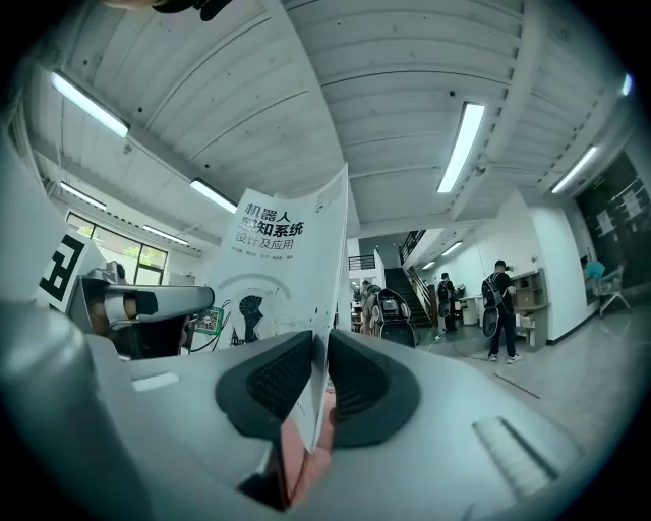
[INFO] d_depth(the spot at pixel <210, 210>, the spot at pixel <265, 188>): 33 centimeters
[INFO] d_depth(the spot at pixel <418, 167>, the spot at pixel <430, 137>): 43 centimeters
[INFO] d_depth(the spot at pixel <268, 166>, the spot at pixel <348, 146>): 23 centimeters
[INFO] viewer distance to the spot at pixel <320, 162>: 170 centimeters
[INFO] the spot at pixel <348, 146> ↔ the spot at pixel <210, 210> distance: 259 centimeters
